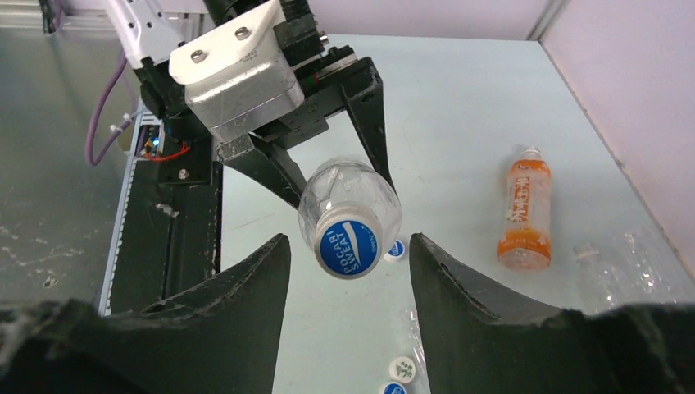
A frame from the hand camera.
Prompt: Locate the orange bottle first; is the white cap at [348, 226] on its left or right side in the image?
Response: left

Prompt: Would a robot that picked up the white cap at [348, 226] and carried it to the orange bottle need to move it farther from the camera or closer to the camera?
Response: farther

